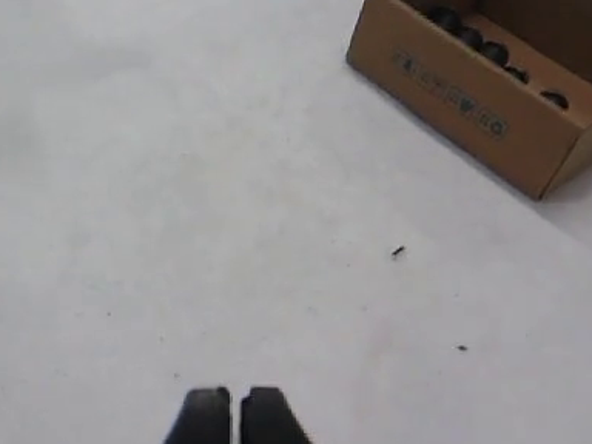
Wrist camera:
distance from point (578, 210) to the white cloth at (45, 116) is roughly 11.0 inches
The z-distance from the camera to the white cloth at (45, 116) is 14.3 inches.
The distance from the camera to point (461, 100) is 16.4 inches.
